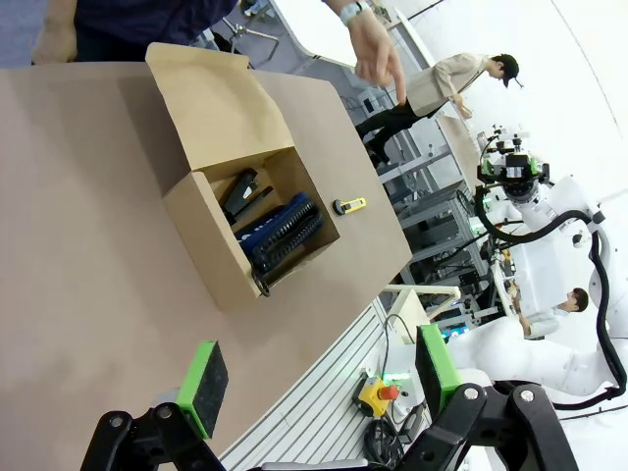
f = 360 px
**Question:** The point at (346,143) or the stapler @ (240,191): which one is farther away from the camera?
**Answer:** The point at (346,143).

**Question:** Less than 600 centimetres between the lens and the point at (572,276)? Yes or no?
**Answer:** Yes.

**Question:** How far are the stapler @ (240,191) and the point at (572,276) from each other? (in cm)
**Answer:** 348.6 centimetres.

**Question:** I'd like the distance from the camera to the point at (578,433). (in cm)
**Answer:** 192.8 centimetres.

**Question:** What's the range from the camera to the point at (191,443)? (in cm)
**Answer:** 8.4 centimetres.

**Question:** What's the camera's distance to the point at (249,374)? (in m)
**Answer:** 0.490 metres.

